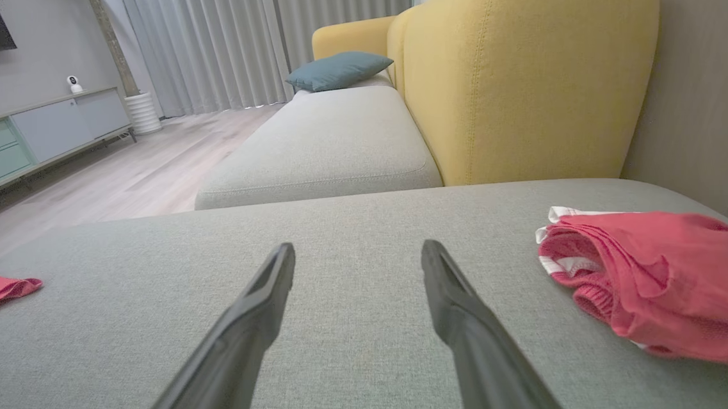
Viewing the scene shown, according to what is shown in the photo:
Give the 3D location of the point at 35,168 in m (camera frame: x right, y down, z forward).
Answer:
(-2.125, -0.239, 1.912)

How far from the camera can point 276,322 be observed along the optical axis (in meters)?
0.082

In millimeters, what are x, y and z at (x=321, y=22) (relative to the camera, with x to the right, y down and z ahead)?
(-446, -1906, 3408)

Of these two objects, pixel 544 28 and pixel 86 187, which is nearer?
pixel 544 28

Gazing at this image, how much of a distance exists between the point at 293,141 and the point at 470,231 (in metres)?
0.588

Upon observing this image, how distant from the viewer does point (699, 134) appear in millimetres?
459

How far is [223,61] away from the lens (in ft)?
11.672

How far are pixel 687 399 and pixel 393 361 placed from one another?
0.185 meters

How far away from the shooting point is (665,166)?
516 mm

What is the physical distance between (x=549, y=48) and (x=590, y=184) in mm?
213

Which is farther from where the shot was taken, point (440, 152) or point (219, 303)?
point (440, 152)

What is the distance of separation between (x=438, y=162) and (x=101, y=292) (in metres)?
0.644

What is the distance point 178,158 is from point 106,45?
1.857 meters

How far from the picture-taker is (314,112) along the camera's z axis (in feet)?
3.670

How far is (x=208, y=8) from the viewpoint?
332.7 cm

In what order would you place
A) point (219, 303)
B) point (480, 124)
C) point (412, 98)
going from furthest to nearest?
point (412, 98) > point (480, 124) > point (219, 303)

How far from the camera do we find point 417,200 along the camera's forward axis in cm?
44.7

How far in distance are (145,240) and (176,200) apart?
1.244 meters

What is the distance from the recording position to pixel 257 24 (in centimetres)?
339.7

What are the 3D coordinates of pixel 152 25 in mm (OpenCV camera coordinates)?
(-2280, -1939, 3383)

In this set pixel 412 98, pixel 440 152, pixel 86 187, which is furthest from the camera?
pixel 86 187

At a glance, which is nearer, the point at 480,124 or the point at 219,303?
the point at 219,303

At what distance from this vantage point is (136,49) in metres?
3.425
